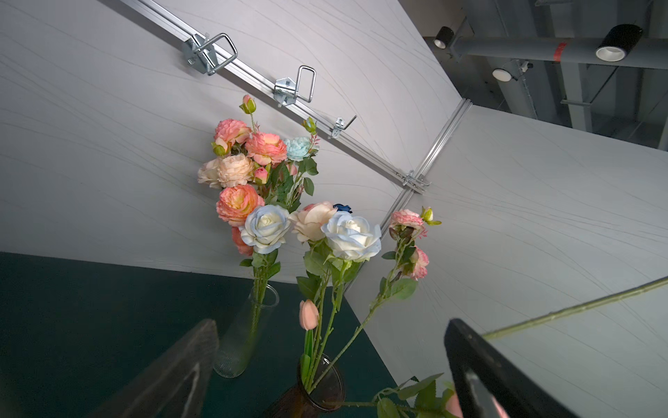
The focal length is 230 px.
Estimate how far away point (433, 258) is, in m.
0.865
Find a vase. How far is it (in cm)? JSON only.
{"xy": [240, 338], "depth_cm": 51.4}
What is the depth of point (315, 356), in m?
0.395
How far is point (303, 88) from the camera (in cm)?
61.9
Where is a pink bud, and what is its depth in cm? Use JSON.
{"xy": [307, 307], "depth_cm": 40.2}
